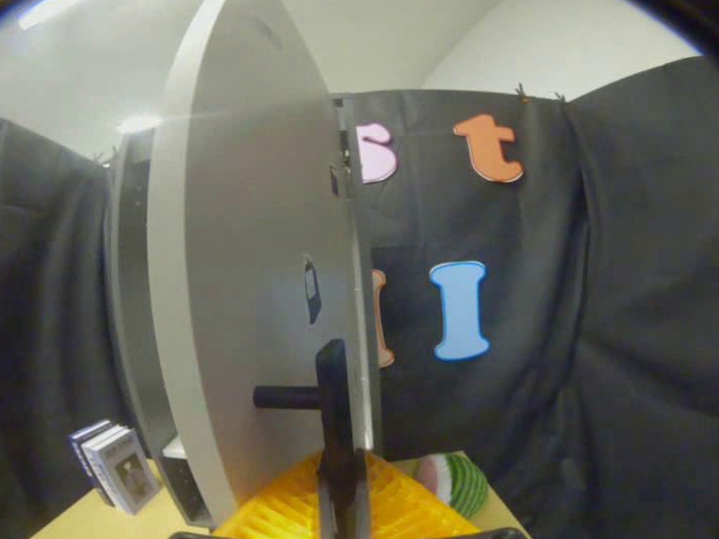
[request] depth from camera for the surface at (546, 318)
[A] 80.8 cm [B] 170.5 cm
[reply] [A] 80.8 cm
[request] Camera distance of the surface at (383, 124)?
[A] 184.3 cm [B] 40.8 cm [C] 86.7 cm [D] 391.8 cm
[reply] [C] 86.7 cm
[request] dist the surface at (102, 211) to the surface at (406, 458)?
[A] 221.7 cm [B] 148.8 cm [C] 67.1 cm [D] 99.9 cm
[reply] [B] 148.8 cm
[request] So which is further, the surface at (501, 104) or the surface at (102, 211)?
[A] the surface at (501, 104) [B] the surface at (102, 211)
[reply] [B] the surface at (102, 211)
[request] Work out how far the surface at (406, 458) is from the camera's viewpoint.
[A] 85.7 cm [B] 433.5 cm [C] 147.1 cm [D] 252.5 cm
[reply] [A] 85.7 cm
